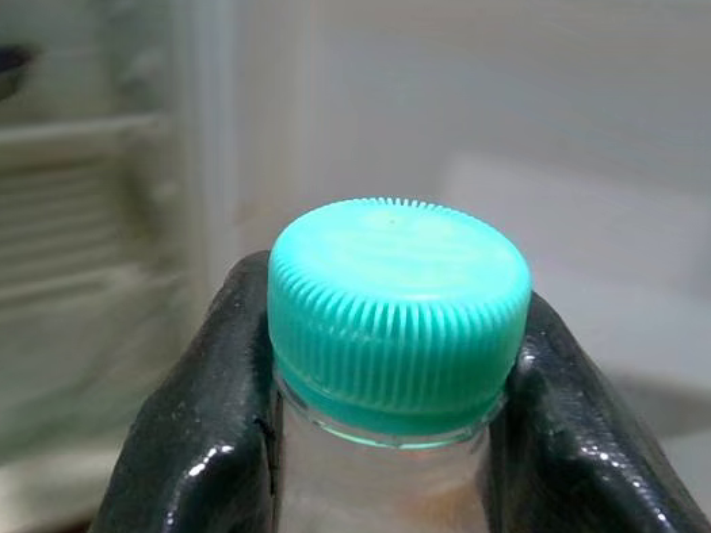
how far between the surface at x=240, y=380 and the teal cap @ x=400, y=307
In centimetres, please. Around 2.0 cm
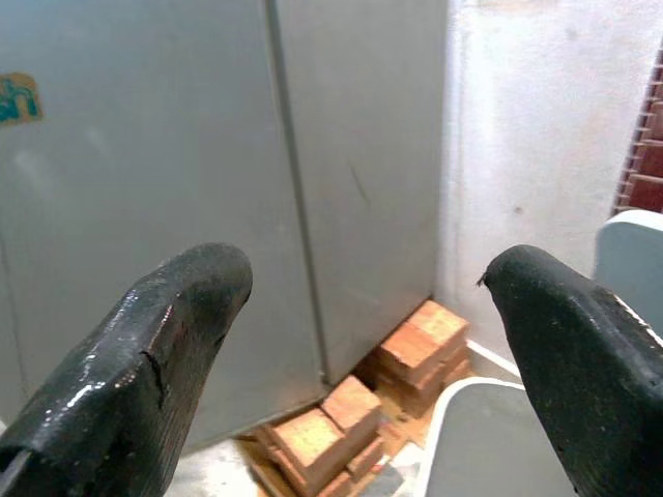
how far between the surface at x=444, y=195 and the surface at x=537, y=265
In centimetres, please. Around 82.1 cm
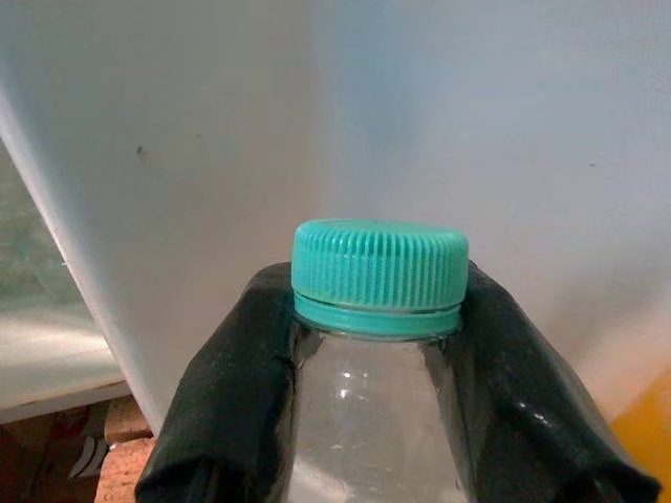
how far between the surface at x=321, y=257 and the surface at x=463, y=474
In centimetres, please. Around 4.9 cm
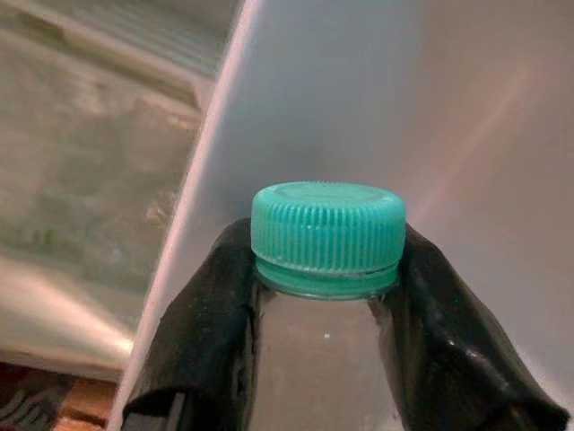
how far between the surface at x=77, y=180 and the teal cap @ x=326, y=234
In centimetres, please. Around 32.1 cm
